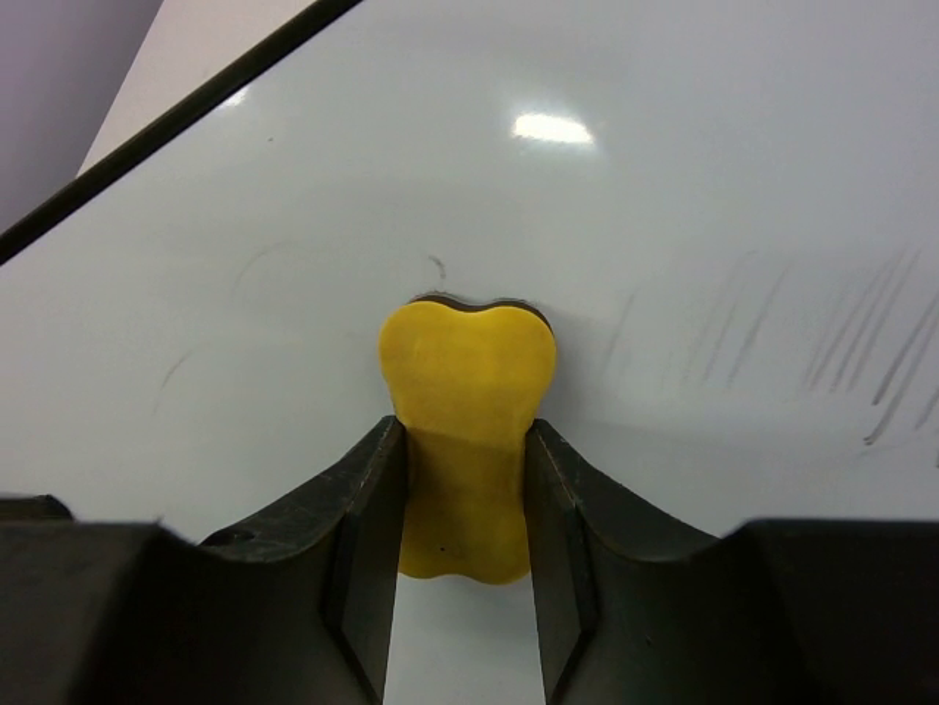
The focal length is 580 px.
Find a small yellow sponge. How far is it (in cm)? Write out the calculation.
Position in the image: (467, 370)
Edge pixels: (448, 574), (471, 307)
Apparent size = sqrt((471 - 448)^2 + (574 - 307)^2) = 268 px
Actual size ≈ 6.4 cm
Distance = focal length * actual size / apparent size = 580 * 6.4 / 268 = 13.9 cm
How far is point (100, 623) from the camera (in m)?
0.032
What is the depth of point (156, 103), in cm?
44.1
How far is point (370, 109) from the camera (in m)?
0.144
